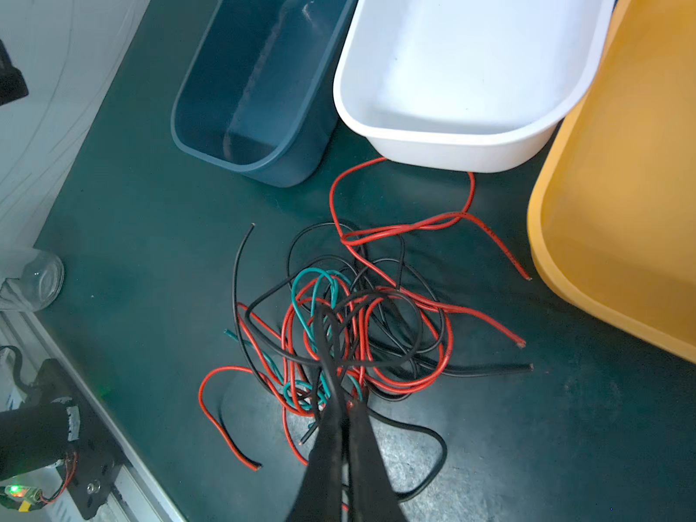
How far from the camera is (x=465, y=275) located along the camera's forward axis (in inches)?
8.84

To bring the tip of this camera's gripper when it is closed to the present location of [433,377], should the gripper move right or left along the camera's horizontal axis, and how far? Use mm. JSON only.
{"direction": "right", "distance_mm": 62}

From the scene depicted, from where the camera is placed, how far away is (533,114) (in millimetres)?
219

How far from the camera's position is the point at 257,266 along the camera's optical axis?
0.299m

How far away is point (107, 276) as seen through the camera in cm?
39.2

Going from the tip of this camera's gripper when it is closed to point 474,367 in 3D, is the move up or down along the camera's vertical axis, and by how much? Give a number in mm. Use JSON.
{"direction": "down", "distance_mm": 24}

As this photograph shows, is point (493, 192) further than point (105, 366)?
No

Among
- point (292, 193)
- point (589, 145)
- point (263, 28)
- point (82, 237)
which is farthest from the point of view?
point (82, 237)

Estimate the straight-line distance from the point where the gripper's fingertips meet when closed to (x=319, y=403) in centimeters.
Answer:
15.7

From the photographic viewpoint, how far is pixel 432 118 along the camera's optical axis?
0.826 ft

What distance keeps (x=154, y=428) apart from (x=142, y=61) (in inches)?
19.91

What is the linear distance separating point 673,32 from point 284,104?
0.317 meters

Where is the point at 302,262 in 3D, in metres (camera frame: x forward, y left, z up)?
(0.280, 0.043, 0.000)

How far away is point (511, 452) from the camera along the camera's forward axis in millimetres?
196

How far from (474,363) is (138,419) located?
35.6 cm

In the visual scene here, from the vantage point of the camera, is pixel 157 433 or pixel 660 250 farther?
pixel 157 433

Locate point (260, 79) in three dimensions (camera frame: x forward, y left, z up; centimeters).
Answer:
(34.0, 10.4, 20.3)

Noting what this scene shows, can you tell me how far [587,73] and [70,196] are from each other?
2.156 feet

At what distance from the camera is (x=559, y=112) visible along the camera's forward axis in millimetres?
155

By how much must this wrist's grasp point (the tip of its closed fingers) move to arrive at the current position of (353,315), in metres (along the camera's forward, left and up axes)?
(0.128, -0.007, 0.009)

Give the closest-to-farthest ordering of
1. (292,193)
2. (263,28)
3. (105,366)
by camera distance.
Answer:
(292,193), (263,28), (105,366)

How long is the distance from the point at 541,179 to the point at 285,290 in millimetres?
217

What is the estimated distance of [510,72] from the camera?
232 mm

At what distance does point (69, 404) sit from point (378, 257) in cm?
40.4

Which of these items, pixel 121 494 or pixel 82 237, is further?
pixel 82 237

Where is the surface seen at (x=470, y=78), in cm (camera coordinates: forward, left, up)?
(24.4, -10.4, 14.5)

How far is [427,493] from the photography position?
210 mm
